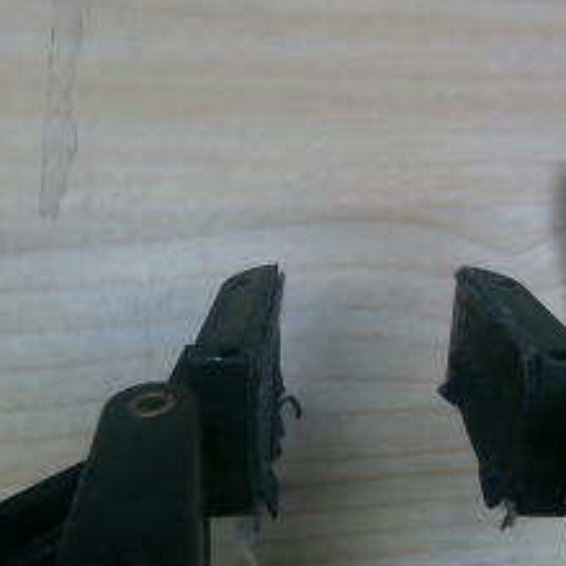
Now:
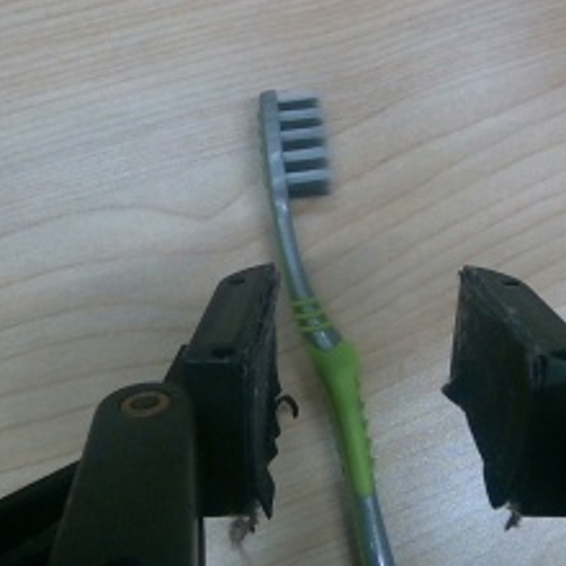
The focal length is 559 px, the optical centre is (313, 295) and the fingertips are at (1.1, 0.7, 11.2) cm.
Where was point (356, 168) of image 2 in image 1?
out of view
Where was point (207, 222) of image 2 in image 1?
[512, 257]
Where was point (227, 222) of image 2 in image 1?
[532, 261]
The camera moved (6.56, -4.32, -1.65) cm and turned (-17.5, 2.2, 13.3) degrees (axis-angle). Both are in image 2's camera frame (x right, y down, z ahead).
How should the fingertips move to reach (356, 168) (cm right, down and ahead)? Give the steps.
Same point in image 1: out of view, so can't triangulate
Depth by eye ≈ 15.4 cm
Right of the camera = (x − centre x) × depth ÷ focal length = (356 − 313) × 15.4 ÷ 559 = 1.2 cm
Down from the camera = (y − centre y) × depth ÷ focal length = (168 − 295) × 15.4 ÷ 559 = -3.5 cm
Offset = (right, down, depth) − fingertips = (1.2, -3.5, 15.4) − (1.1, 0.7, 11.2) = (0.1, -4.2, 4.2) cm
Between the fingers? no
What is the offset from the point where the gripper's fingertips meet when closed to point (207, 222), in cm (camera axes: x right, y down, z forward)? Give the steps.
Same point in image 1: (512, 257)
Lens distortion: small
Without the rotation = (512, 257) rotated by (17.5, -2.2, -13.3) degrees = (468, 32)
Parallax in x = 468 − 207 = 261 px
Pixels from centre = 468 − 313 = 155 px
Depth = (focal length × move right − pixels from centre × move ahead) ÷ parallax = (559 × 6.56 − 155 × (-1.65)) ÷ 261 = (3667.04 − (-255.75)) ÷ 261 = 3922.79 ÷ 261 = 15.0 cm
Right of the camera = (x − centre x) × depth ÷ focal length = (207 − 313) × 15.0 ÷ 559 = -2.8 cm
Down from the camera = (y − centre y) × depth ÷ focal length = (222 − 295) × 15.0 ÷ 559 = -2.0 cm
Offset = (right, down, depth) − fingertips = (-2.8, -2.0, 15.0) − (1.1, 0.7, 11.2) = (-3.9, -2.7, 3.8) cm
Between the fingers? no
